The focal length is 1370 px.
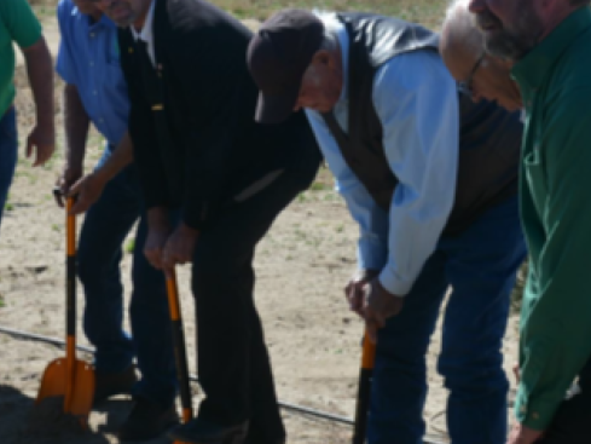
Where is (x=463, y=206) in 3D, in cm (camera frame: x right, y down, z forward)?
(48, -5, 397)

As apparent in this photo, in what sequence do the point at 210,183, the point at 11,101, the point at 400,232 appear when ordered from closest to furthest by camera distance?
the point at 400,232 < the point at 210,183 < the point at 11,101

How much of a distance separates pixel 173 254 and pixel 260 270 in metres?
2.99

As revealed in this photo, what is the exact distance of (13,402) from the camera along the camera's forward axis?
19.0 feet

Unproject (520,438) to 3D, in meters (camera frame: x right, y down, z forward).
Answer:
(0.46, 0.44, 2.87)

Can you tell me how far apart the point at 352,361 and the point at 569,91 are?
12.1 ft

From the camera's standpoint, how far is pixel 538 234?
2.91m

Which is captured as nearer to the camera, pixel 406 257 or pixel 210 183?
pixel 406 257

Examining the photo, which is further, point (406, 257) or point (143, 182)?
point (143, 182)

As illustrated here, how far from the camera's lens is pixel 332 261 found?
7.84 meters

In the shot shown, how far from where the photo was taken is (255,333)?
16.1 ft

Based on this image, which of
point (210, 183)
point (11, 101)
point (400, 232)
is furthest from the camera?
point (11, 101)

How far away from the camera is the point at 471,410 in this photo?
4091 mm

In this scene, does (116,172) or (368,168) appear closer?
(368,168)

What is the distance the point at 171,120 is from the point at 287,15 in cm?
106

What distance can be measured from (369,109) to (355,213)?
43 cm

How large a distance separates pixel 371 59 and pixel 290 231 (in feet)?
15.5

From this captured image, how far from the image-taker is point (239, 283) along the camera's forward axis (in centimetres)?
468

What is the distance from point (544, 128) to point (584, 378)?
54 centimetres

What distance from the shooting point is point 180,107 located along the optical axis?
470 cm

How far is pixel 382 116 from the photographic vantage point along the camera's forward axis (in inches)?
148

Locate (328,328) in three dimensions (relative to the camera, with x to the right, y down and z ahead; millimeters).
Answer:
(154, 507, 6686)

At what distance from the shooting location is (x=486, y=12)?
9.25 ft
